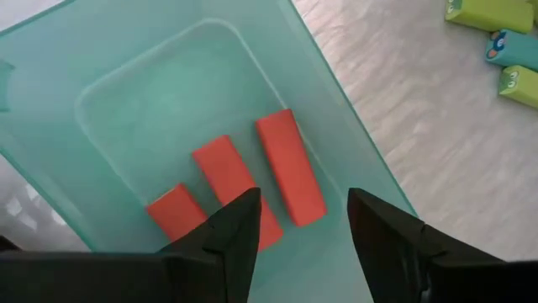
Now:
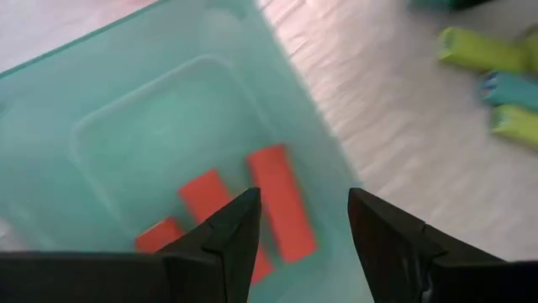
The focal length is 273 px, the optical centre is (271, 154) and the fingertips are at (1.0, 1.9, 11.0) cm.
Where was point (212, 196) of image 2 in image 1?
[224, 160]
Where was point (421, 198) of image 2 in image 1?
[429, 162]
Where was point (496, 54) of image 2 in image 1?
[505, 13]
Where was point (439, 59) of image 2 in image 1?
[447, 19]
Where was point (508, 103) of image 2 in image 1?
[517, 65]
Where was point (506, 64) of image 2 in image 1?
[514, 23]
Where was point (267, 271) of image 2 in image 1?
[278, 236]
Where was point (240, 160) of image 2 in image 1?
[250, 125]
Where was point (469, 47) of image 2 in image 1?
[478, 6]
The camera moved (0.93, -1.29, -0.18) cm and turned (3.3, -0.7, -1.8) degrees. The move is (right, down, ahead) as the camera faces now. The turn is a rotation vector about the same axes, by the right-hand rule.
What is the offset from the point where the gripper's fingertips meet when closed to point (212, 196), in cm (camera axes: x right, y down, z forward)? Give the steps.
Same point in image 1: (224, 160)
Lens distortion: small
Corrected for the turn = (224, 160) rotated by (-3.3, 0.7, 1.8) degrees = (227, 174)
Shift in y = 174 - 196 = -22 px
Pixels from centre = 174 - 154 = 20 px
Depth = (focal length * move down - pixels from centre * move ahead) / shift = (273 * (-1.29) - 20 * (-0.18)) / (-22) = (-352.17 - (-3.6)) / (-22) = -348.57 / (-22) = 15.8 cm
Right of the camera = (x - centre x) * depth / focal length = (212 - 271) * 15.8 / 273 = -3.4 cm
Down from the camera = (y - centre y) * depth / focal length = (196 - 154) * 15.8 / 273 = 2.4 cm
From the fingertips = (right, down, depth) - fingertips = (-3.4, 2.4, 15.8) - (1.0, 1.9, 11.0) = (-4.4, 0.5, 4.8) cm
Between the fingers? no
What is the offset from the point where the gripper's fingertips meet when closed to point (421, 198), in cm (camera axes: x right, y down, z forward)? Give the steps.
Same point in image 1: (429, 162)
Lens distortion: small
Corrected for the turn = (429, 162) rotated by (-3.3, 0.7, 1.8) degrees = (434, 183)
Shift in y = 183 - 198 = -15 px
Pixels from centre = 183 - 154 = 29 px
Depth = (focal length * move down - pixels from centre * move ahead) / shift = (273 * (-1.29) - 29 * (-0.18)) / (-15) = (-352.17 - (-5.22)) / (-15) = -346.95 / (-15) = 23.1 cm
Right of the camera = (x - centre x) * depth / focal length = (421 - 271) * 23.1 / 273 = 12.7 cm
Down from the camera = (y - centre y) * depth / focal length = (198 - 154) * 23.1 / 273 = 3.7 cm
From the fingertips = (right, down, depth) - fingertips = (12.7, 3.7, 23.1) - (1.0, 1.9, 11.0) = (11.7, 1.8, 12.1) cm
Between the fingers? no
